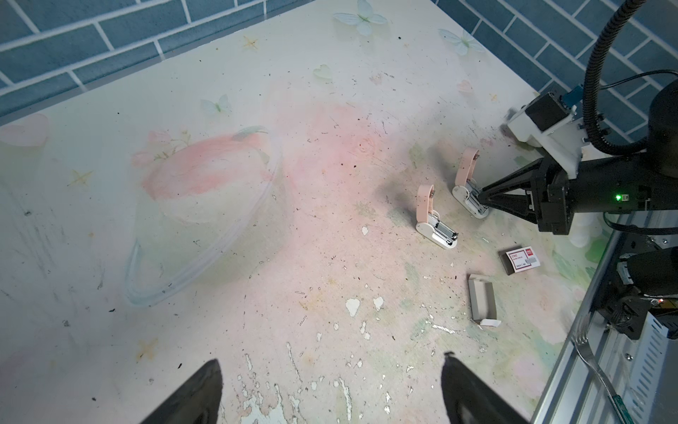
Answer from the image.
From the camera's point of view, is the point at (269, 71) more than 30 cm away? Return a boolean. true
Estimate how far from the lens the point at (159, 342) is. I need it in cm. approximately 25.7 cm
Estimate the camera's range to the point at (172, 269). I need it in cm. approximately 28.2 cm
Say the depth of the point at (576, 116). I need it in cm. approximately 24.8 cm
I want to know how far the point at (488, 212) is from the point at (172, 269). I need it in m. approximately 0.470 m
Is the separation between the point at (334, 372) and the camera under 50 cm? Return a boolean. true
